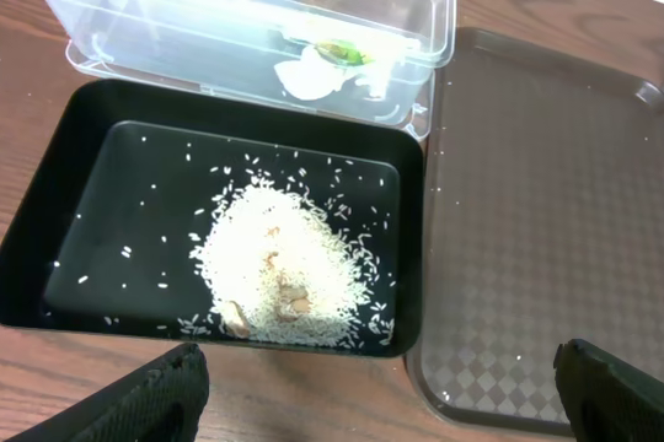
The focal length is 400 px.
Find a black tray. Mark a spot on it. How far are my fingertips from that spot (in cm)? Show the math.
Where the fingertips would meet: pixel (375, 363), depth ≈ 9.5 cm
Black tray: pixel (118, 192), depth ≈ 30.9 cm
Ahead = object depth − fingertip depth = 30.9 − 9.5 = 21.4 cm
Right of the fingertips ≈ -20.2 cm
Down from the fingertips ≈ -5.7 cm
Straight-line distance = √(ahead² + right² + down²) = √(21.4² + (-20.2)² + (-5.7)²) = 30.0 cm
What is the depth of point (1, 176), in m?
0.299
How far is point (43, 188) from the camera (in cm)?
26.7
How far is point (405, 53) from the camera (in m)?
0.296
